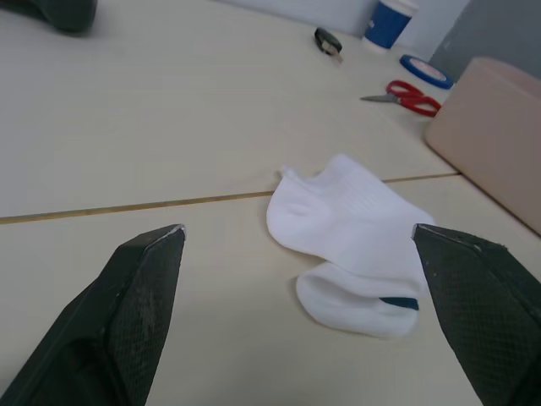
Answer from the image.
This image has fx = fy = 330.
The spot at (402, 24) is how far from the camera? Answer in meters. Approximately 0.615m.
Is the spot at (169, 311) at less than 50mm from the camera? no
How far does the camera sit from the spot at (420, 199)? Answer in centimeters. Maybe 30.1cm.
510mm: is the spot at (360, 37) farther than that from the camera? yes
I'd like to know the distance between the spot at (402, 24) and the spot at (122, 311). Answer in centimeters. Looks like 70.9cm.
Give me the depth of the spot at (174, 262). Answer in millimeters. The camera is 92mm from the spot at (174, 262).
